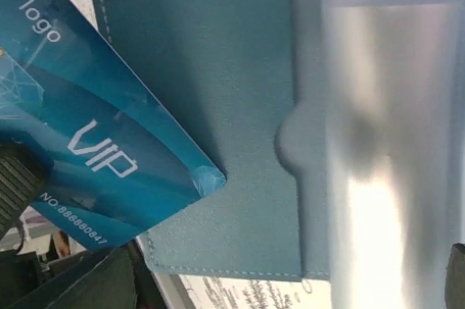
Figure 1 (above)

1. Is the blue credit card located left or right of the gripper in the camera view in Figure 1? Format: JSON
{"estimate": "left"}
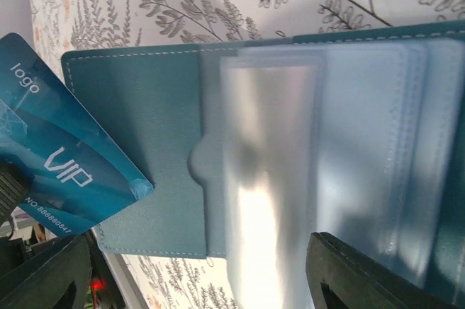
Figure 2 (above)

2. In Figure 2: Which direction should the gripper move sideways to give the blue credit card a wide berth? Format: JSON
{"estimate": "right"}
